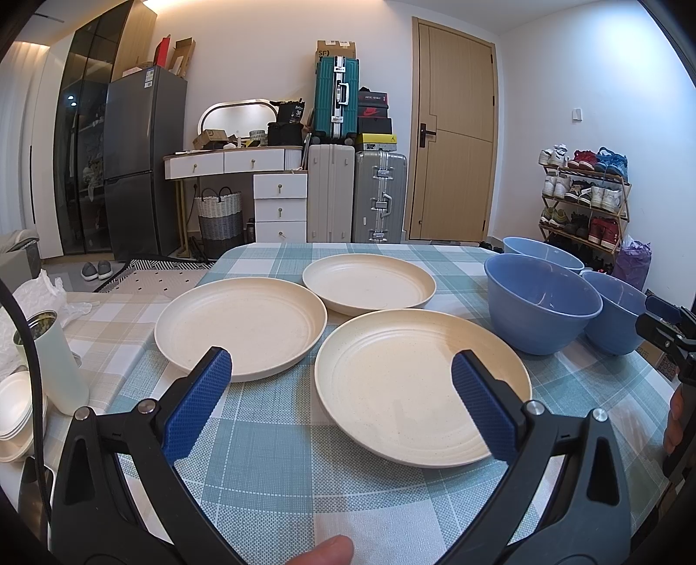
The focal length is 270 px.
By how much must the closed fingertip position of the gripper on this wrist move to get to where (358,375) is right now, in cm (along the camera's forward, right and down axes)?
(12.9, 2.0, 6.9)

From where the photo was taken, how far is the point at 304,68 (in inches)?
73.91

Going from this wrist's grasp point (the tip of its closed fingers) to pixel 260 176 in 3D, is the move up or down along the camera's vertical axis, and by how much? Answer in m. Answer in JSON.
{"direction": "up", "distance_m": 0.808}

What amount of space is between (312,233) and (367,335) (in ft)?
6.37

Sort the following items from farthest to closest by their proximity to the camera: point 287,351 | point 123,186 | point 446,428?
point 123,186 → point 287,351 → point 446,428

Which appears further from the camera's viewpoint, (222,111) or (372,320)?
(222,111)

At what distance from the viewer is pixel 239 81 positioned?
1.88m

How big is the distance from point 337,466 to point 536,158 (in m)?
3.29

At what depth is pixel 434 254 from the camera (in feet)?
2.34

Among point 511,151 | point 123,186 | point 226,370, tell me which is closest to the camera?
point 226,370

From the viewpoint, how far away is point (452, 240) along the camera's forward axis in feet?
10.02

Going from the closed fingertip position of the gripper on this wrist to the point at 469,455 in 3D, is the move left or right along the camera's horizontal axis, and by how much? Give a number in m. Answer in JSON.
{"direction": "right", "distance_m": 0.103}

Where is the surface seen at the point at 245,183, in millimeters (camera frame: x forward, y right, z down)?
(2174, -835, -810)

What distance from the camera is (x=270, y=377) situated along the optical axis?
0.27m

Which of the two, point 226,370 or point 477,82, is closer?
point 226,370

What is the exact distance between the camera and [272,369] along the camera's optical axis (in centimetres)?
24.7

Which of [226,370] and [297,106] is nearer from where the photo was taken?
[226,370]

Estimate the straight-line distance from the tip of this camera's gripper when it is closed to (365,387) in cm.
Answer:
13.9

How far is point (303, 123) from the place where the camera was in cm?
206.4

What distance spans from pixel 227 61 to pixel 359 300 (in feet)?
8.92

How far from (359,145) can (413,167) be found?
0.88 meters

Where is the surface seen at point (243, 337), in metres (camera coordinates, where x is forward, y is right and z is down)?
(0.325, -0.126, 0.083)

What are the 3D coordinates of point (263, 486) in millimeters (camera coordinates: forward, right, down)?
(152, -59, 165)

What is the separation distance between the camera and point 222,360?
9.5 cm

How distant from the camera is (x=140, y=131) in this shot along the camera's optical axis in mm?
1479

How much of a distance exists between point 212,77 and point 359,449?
9.514 feet

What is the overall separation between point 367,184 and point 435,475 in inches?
83.99
